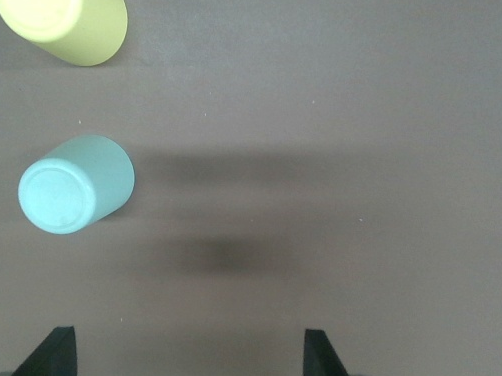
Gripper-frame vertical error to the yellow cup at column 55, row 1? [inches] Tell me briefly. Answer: Go 6.8 inches up.
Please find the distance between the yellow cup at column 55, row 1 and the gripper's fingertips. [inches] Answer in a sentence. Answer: The yellow cup at column 55, row 1 is located 8.6 inches from the end effector's fingertips.
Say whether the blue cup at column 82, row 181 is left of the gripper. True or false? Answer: True
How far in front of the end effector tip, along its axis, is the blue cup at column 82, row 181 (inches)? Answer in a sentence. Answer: The forward distance from the fingertips along the tool axis to the blue cup at column 82, row 181 is 4.5 inches.
